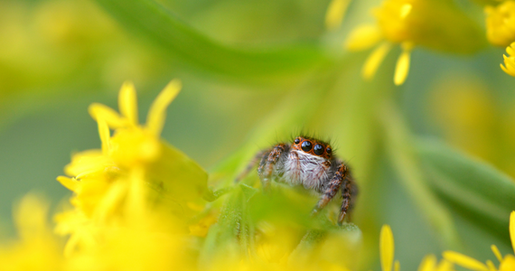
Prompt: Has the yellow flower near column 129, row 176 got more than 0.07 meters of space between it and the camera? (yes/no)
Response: no

